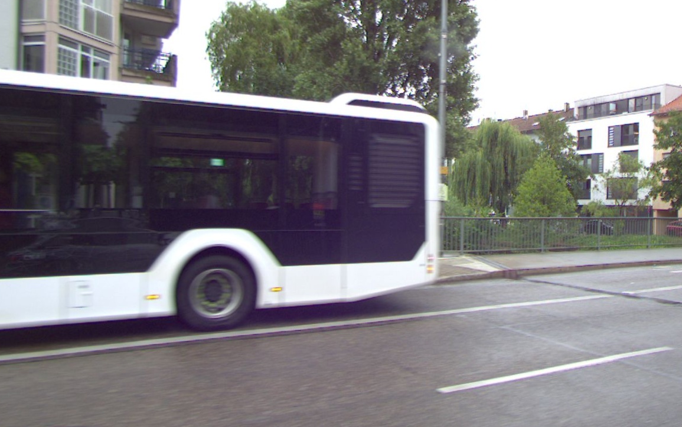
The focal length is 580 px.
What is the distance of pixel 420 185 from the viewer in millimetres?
8681

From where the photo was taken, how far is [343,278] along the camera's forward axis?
814 cm

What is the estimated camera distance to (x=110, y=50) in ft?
71.2

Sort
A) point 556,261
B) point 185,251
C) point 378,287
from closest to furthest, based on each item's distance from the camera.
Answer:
point 185,251
point 378,287
point 556,261

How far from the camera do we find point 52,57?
19501mm

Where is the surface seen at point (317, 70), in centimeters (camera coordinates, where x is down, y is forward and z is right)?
(-474, 2015, -76)

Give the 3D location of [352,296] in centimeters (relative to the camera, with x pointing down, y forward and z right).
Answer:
(112, 834, 18)

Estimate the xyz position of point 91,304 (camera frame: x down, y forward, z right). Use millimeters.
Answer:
(972, 6913, -2756)

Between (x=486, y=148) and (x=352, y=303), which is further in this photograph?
(x=486, y=148)

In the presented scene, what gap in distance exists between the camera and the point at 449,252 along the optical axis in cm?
876

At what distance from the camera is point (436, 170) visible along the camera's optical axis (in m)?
8.81

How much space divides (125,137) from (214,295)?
120 inches

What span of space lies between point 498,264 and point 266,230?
6718mm

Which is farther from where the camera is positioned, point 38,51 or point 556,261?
point 38,51

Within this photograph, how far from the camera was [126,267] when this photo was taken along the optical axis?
7077mm

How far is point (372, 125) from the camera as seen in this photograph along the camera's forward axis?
8390 millimetres

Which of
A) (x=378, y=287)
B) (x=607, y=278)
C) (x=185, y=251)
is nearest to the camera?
(x=185, y=251)

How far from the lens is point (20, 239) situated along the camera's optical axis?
21.8 ft

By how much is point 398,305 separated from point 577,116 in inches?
2566

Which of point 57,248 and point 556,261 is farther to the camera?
point 556,261

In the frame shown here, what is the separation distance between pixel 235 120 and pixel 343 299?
2827 mm

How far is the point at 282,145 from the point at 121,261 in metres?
3.61

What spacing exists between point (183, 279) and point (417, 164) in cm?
365
